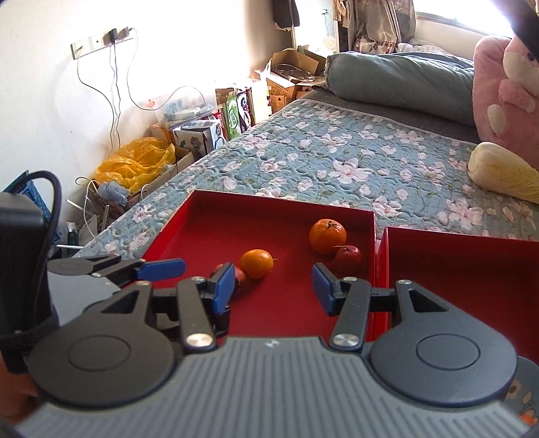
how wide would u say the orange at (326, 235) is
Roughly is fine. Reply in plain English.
The orange at (326, 235): about 40 mm.
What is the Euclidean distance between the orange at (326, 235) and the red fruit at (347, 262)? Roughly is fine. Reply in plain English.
My estimate is 38 mm.
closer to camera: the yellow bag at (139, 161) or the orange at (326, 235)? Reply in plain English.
Pretty sure it's the orange.
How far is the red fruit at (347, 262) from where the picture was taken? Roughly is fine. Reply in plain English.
240 mm from the camera.
